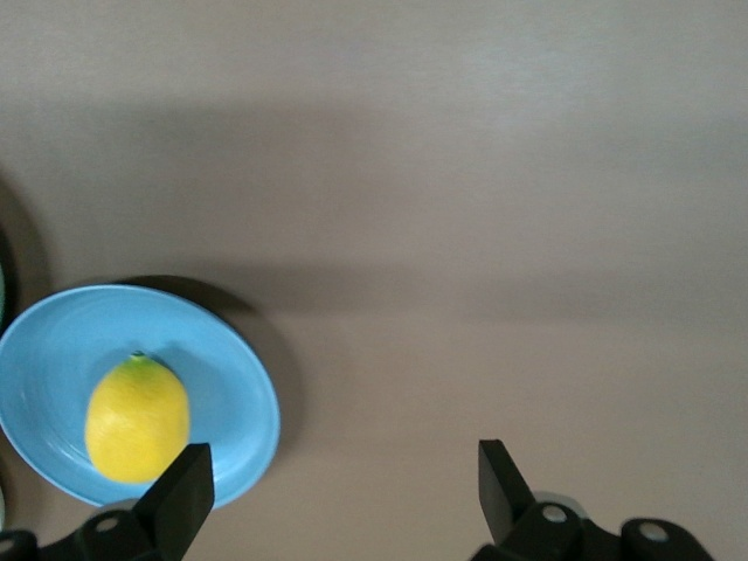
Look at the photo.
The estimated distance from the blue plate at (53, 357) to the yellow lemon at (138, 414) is 90 millimeters.
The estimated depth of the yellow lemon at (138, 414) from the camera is 282 millimeters.
